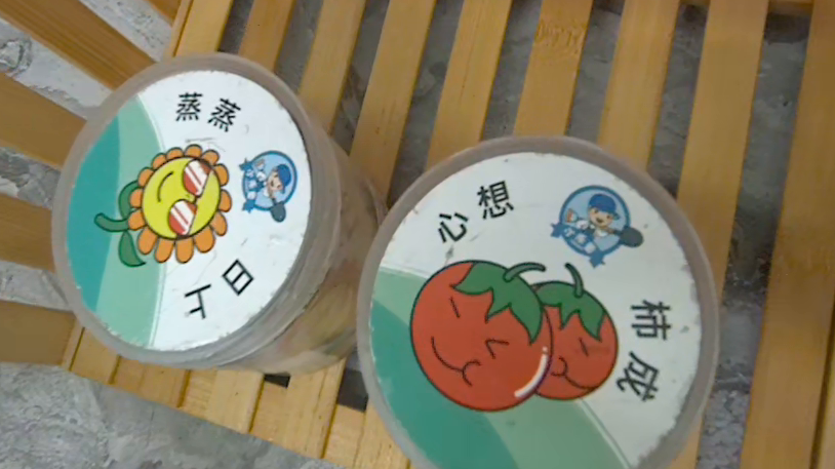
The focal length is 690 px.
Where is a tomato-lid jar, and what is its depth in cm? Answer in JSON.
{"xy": [541, 300], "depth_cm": 16.0}
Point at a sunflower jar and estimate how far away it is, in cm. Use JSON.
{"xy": [212, 213], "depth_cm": 18.8}
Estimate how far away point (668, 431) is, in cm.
14.7
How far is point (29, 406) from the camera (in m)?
0.316
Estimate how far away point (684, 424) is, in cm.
14.7
